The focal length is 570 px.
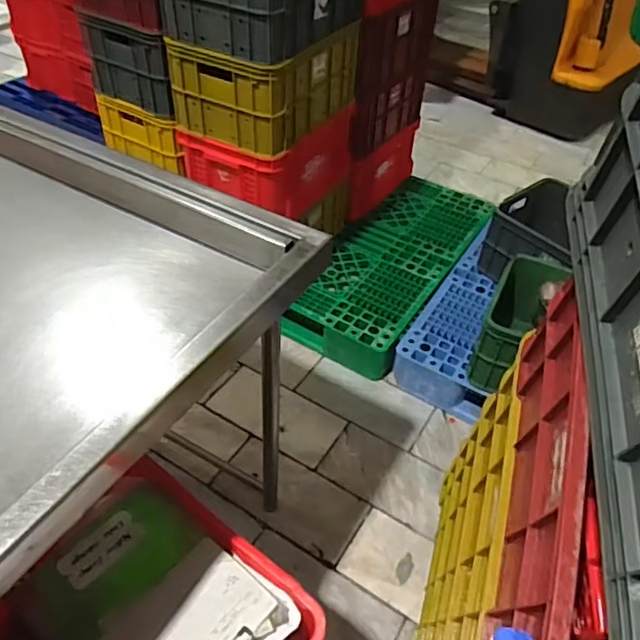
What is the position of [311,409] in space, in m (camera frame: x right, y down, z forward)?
(-0.026, 0.280, 1.780)

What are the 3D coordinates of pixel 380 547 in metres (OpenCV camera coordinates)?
(0.151, 0.570, 1.426)

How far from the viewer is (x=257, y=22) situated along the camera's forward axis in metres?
1.312

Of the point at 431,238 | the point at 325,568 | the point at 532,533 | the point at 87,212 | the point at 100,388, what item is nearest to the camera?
the point at 532,533

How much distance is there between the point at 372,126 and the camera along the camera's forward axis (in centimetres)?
200.7

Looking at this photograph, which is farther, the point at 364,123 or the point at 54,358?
the point at 364,123

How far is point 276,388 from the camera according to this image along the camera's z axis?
1155mm

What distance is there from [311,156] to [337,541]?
1.102 metres

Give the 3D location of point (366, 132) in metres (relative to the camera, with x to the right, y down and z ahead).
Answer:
(0.164, -0.663, 2.002)

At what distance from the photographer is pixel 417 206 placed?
2.319m

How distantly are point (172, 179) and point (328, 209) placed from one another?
942 mm

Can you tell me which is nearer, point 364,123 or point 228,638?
point 228,638

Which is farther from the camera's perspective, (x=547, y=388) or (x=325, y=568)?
(x=325, y=568)

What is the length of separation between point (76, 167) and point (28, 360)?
484mm

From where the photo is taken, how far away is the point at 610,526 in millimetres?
413

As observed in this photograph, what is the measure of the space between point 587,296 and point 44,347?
69.3cm

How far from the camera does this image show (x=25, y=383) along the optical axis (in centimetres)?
74.1

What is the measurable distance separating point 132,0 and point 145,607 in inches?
56.33

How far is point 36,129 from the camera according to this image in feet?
4.016

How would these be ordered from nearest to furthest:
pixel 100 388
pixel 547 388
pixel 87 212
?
pixel 547 388, pixel 100 388, pixel 87 212

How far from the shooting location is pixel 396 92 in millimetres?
2039

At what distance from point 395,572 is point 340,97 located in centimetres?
135.0

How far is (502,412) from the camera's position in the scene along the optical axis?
87.4cm
